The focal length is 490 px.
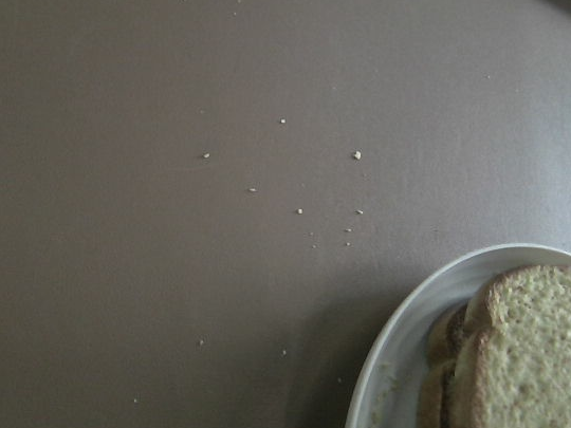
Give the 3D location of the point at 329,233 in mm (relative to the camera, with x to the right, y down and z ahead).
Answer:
(18, 8, 203)

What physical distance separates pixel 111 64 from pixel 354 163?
107mm

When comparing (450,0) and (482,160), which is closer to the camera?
(482,160)

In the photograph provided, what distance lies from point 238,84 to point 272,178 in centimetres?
4.3

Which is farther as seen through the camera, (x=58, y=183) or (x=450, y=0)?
(x=450, y=0)

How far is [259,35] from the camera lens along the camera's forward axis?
219 mm

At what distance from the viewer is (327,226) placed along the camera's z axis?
0.669 feet

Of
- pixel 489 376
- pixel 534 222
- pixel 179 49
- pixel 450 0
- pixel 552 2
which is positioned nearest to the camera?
pixel 489 376

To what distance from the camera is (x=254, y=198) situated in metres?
0.197

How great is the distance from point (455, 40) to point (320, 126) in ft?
0.330

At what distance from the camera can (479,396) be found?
0.490 feet

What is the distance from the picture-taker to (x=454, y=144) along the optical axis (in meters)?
0.239

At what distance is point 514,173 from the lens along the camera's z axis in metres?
0.247

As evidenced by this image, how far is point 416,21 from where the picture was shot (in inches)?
10.01

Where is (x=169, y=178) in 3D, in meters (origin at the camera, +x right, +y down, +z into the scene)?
(-0.044, -0.014, 0.188)

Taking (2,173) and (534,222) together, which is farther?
(534,222)

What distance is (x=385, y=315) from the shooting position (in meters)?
0.201

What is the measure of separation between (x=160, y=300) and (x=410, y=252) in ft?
0.353

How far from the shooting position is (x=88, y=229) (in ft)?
0.567

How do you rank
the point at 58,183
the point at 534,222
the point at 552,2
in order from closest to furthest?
the point at 58,183 → the point at 534,222 → the point at 552,2

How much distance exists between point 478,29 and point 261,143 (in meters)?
0.150

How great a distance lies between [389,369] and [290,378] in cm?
3.6

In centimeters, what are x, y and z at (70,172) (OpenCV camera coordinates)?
(-7.7, -1.5, 17.6)
